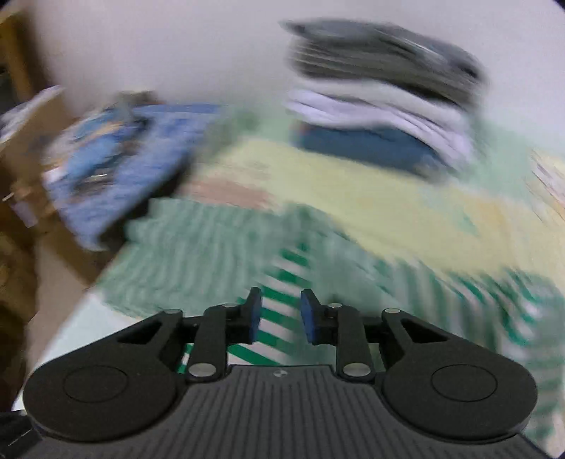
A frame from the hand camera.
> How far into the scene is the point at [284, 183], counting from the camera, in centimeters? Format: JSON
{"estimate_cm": 35.1}
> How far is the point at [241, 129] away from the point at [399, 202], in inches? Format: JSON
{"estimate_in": 14.8}
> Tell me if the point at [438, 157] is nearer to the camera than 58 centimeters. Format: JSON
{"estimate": true}
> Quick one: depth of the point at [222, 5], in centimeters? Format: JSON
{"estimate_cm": 49.0}
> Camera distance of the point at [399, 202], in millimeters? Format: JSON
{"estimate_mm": 299}
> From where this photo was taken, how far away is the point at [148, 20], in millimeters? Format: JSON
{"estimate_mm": 625}
